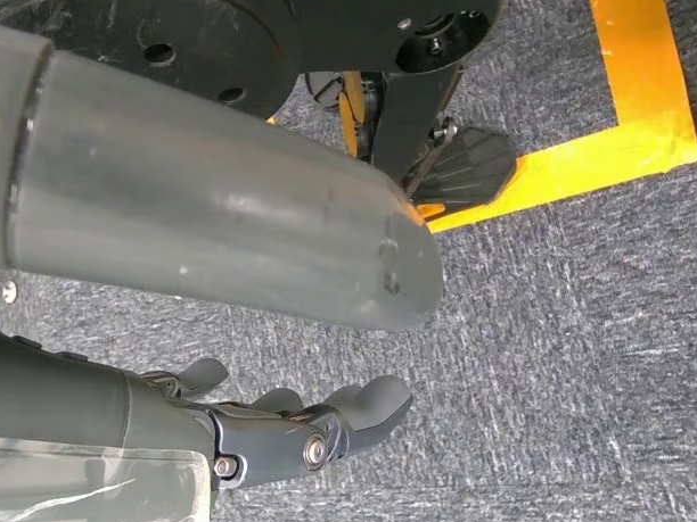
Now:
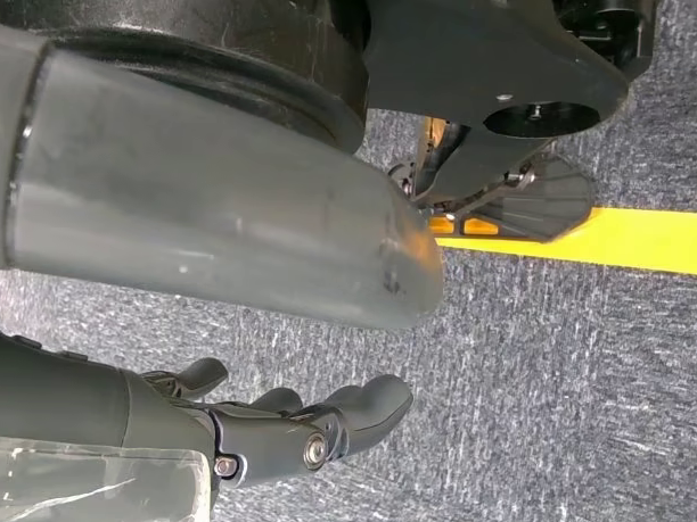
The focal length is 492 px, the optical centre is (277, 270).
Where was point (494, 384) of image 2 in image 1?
[499, 349]
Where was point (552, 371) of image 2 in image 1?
[545, 315]
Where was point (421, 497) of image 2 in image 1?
[477, 490]
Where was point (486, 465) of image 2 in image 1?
[525, 431]
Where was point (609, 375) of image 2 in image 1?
[596, 298]
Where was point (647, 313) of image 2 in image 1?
[602, 230]
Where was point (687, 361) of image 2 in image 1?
[655, 258]
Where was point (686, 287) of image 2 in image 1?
[623, 194]
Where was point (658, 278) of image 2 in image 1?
[597, 196]
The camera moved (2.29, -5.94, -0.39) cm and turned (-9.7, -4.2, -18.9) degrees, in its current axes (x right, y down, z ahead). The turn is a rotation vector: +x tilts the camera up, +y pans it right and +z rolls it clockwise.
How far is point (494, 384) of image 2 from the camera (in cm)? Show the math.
Same point in image 1: (499, 349)
Lens distortion: small
Corrected for the turn = (499, 349) rotated by (9.7, 4.2, 18.9) degrees = (512, 342)
Shift in y = 342 - 384 = -42 px
Pixels from centre = 342 - 270 = 72 px
Depth = (focal length × move down - pixels from centre × move ahead) / shift = (492 × (-5.94) - 72 × (-0.39)) / (-42) = (-2922.48 - (-28.08)) / (-42) = -2894.4 / (-42) = 68.9 cm
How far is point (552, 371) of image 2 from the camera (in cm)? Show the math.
Same point in image 1: (545, 315)
Lens distortion: small
Corrected for the turn = (545, 315) rotated by (9.7, 4.2, 18.9) degrees = (572, 326)
Shift in y = 326 - 371 = -45 px
Pixels from centre = 326 - 270 = 56 px
Depth = (focal length × move down - pixels from centre × move ahead) / shift = (492 × (-5.94) - 56 × (-0.39)) / (-45) = (-2922.48 - (-21.84)) / (-45) = -2900.64 / (-45) = 64.5 cm
